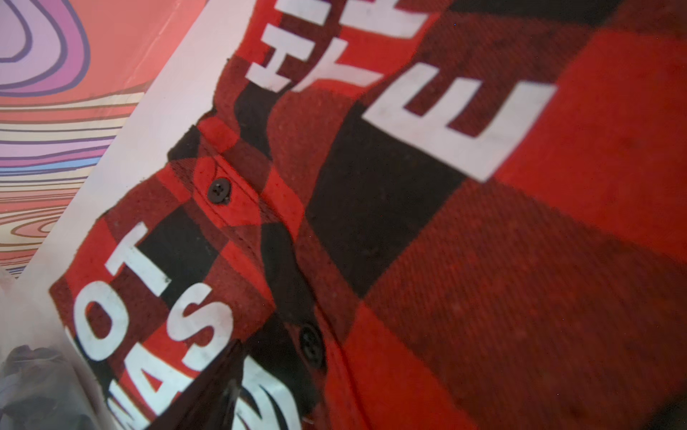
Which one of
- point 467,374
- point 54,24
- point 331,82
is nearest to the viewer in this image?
point 467,374

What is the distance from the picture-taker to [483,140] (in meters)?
0.07

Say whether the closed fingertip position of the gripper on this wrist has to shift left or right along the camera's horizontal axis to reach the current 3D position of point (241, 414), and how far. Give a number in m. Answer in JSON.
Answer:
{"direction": "left", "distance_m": 0.043}

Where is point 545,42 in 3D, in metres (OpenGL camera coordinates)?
(0.062, 0.047, -0.070)

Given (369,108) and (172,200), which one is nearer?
(369,108)

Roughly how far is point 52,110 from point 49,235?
181mm

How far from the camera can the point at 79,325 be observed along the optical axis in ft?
0.41

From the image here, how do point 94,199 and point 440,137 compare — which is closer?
point 440,137

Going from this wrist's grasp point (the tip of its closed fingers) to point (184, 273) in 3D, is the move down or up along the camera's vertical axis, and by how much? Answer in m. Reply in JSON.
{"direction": "up", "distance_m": 0.023}

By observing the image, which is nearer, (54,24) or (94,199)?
(54,24)

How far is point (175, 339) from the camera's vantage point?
0.11 m

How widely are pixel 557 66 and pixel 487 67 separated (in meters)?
0.02

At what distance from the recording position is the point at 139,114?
0.26 m

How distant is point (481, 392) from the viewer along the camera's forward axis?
0.233ft

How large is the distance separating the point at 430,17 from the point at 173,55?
0.27 metres

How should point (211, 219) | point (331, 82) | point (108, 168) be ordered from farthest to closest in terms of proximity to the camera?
point (108, 168), point (211, 219), point (331, 82)

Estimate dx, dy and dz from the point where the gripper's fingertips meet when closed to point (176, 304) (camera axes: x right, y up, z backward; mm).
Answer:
(-76, 10, -21)

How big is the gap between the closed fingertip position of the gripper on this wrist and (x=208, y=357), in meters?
0.06

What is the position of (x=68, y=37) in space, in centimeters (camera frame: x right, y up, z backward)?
(-24.7, 15.5, -22.4)

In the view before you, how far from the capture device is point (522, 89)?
0.07 metres

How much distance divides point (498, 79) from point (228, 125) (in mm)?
125

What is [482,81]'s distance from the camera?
0.241 ft

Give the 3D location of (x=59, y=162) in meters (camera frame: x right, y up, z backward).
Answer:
(-0.348, 0.063, -0.305)

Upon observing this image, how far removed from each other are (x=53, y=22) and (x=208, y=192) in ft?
0.83

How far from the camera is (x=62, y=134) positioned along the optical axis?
284 mm

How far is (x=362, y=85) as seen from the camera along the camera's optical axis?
3.37 inches
